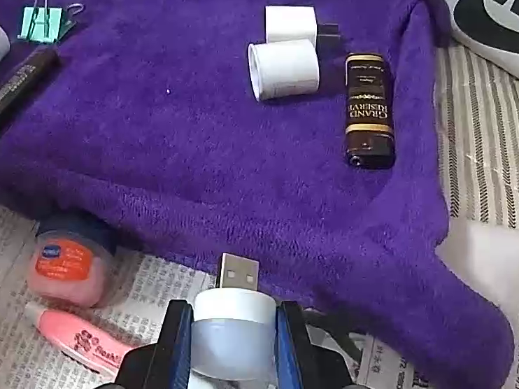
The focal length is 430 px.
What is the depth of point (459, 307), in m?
0.12
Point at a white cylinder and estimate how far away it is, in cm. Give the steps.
Location: (280, 68)
Endpoints: (281, 41), (287, 96)
Apparent size = √((287 − 281)² + (96 − 41)²) = 55 px
Actual size ≈ 2.8 cm
Distance = focal length × actual size ÷ apparent size = 430 × 2.8 ÷ 55 = 21.9 cm
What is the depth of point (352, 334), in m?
0.15
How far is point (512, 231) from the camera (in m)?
0.17
